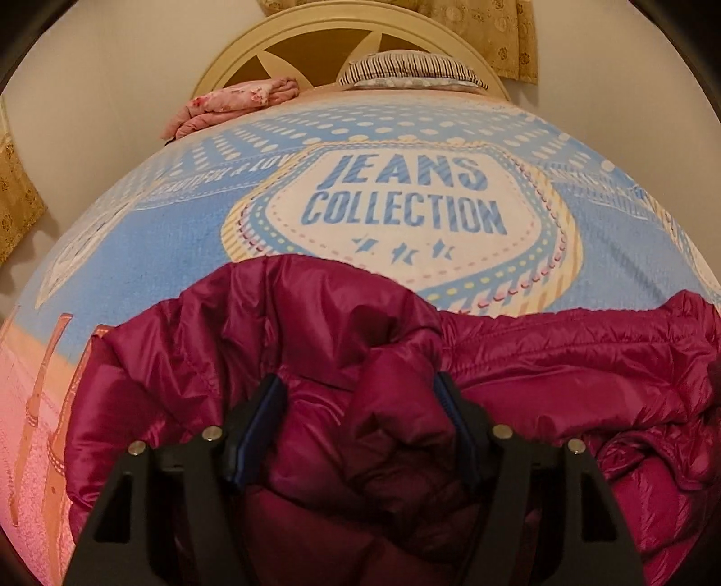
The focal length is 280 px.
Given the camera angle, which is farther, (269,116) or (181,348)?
(269,116)

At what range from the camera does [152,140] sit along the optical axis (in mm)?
1247

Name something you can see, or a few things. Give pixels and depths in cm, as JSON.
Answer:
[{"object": "magenta puffer jacket", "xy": [383, 383], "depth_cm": 8.5}, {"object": "blue bedspread", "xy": [171, 235], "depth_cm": 23.7}]

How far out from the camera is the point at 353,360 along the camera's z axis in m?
0.100

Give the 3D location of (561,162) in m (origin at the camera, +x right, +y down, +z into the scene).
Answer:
(0.308, -0.213, 0.280)

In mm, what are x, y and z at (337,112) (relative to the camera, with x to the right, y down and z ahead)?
(-35, -435, 507)

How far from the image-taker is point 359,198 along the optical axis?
224 mm

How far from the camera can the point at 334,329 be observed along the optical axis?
0.102 metres

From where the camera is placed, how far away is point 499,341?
0.107 m

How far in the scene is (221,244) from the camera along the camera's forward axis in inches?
8.15

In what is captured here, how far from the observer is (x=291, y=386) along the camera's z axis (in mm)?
104

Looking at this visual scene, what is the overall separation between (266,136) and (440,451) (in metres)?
0.557

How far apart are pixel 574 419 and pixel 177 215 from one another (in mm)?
381

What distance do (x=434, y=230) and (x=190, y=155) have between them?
1.954 ft

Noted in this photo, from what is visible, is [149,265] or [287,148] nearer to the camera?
[149,265]

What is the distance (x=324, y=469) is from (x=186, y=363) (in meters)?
0.065

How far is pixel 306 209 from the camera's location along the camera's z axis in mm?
221

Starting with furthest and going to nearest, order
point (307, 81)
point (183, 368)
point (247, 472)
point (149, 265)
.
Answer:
point (307, 81) → point (149, 265) → point (183, 368) → point (247, 472)
